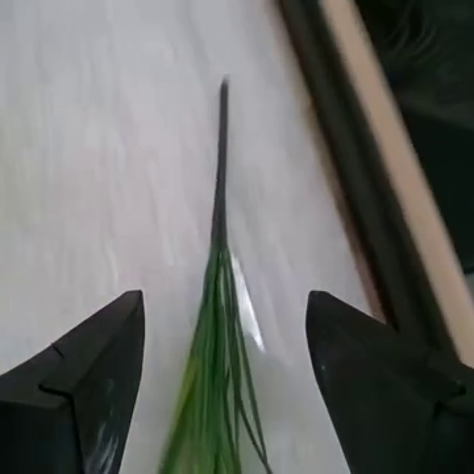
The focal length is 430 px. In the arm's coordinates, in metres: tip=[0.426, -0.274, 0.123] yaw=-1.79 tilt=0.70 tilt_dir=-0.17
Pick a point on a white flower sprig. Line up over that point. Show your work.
White flower sprig: at (213, 349)
Where the gripper would land: (216, 347)
Gap right in the picture ~ -0.002 m
Gap up in the picture ~ 0.000 m
Picture right, in the arm's axes = (cos(yaw), sin(yaw)) = (cos(-1.79), sin(-1.79)) = (-0.217, -0.976)
Picture up, in the arm's axes = (-sin(yaw), cos(yaw)) = (0.976, -0.217)
Move = gap right * picture right + gap up * picture up = -0.002 * (-0.217, -0.976) + 0.000 * (0.976, -0.217) = (0.000, 0.002) m
Goal = tip + move = (0.426, -0.274) + (0.000, 0.002) = (0.426, -0.272) m
Distance to move = sqrt(0.000**2 + 0.002**2) = 0.002 m
Lined up before the move (within 0.02 m)? 0.002 < 0.02, so yes
